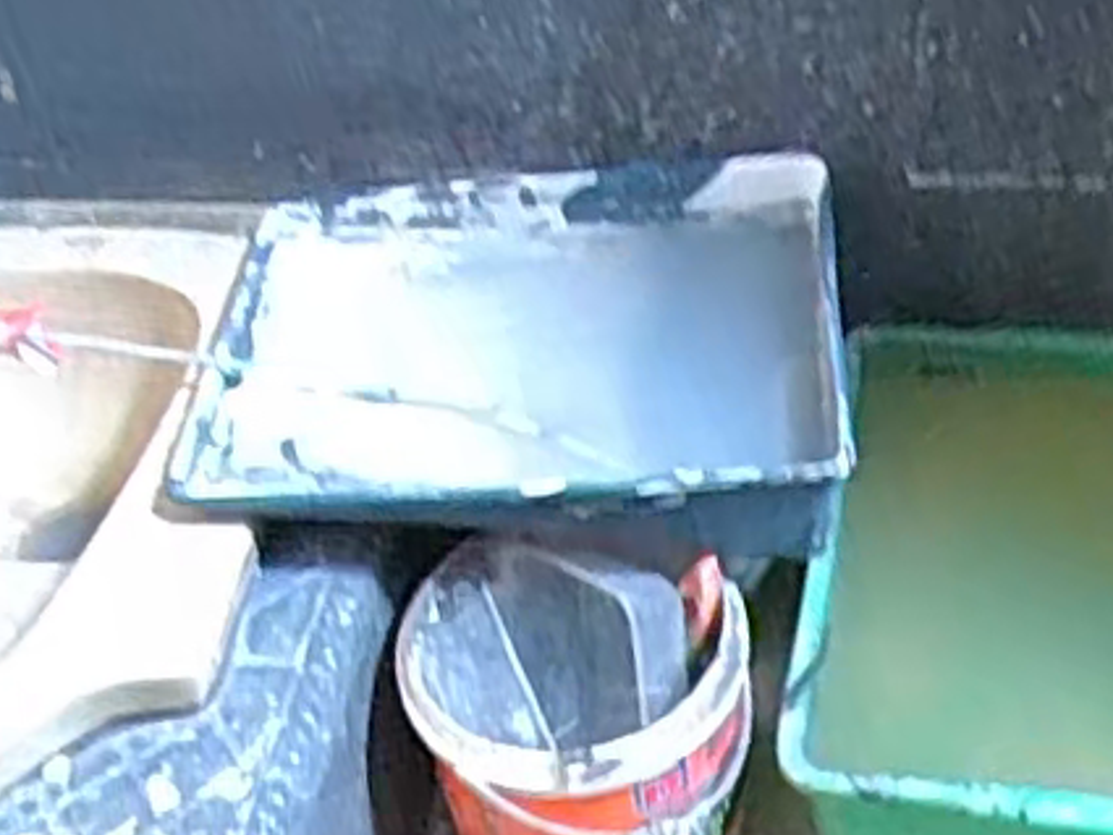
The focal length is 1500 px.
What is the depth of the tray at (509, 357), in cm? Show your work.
Opposite edges: (195, 387), (841, 332)
True size ~ 38.3 cm
Apparent size = sqrt((841 - 195)**2 + (387 - 332)**2) = 648 px
Distance = focal length * true size / apparent size = 1500 * 38.3 / 648 = 88.7 cm
